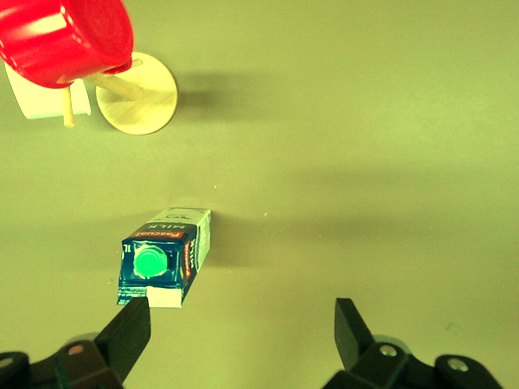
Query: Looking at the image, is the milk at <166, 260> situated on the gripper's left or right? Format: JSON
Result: {"estimate": "left"}
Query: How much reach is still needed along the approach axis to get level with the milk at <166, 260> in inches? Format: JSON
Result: {"estimate_in": 7.0}
